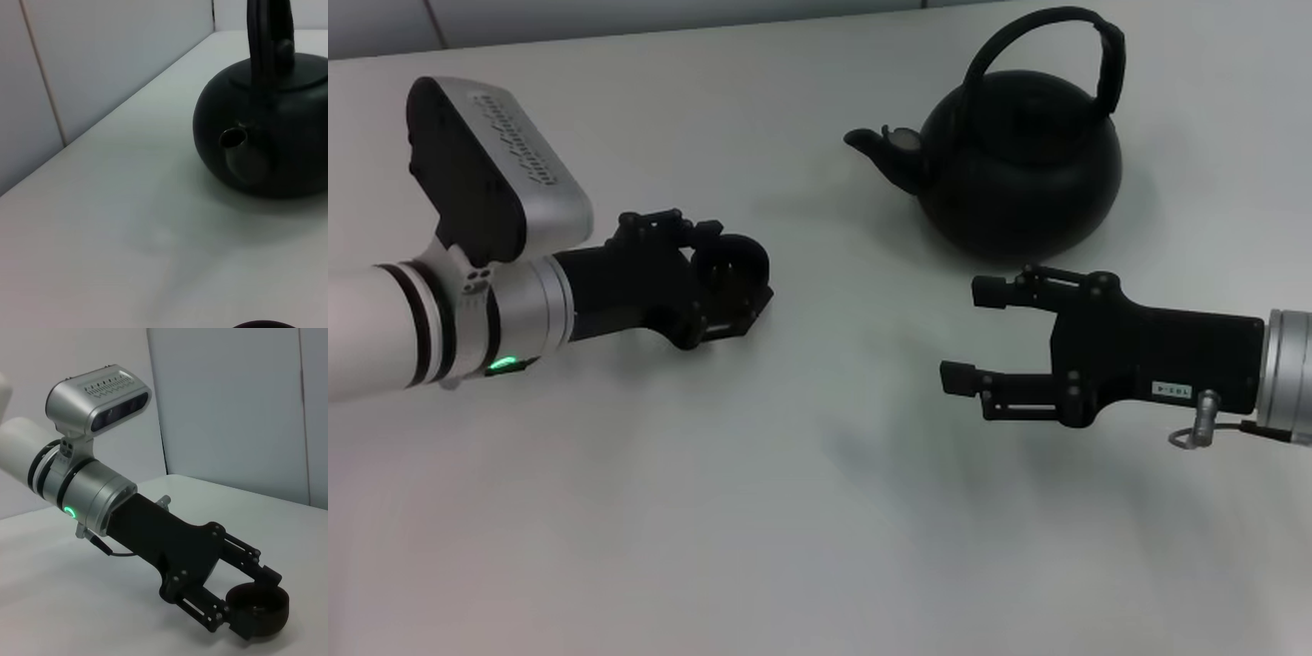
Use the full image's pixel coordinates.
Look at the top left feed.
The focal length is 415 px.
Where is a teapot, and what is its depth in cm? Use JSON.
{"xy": [299, 131], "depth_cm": 27.1}
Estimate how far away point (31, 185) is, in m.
0.38
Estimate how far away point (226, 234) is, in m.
0.29
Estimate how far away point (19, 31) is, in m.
0.36
